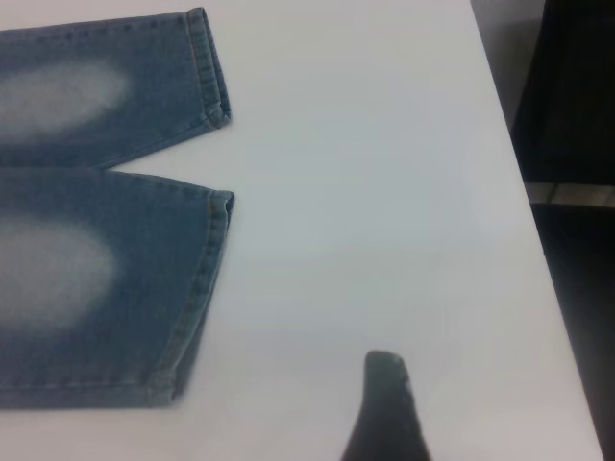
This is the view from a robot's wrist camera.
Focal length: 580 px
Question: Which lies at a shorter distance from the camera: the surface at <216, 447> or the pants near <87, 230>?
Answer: The surface at <216, 447>.

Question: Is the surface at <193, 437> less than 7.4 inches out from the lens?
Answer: No.

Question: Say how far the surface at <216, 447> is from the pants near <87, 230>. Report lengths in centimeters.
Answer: About 20.9 centimeters.

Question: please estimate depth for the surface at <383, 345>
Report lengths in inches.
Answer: About 16.5 inches.

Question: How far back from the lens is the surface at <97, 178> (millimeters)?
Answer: About 507 millimeters.

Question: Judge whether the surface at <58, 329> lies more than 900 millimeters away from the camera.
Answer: No.

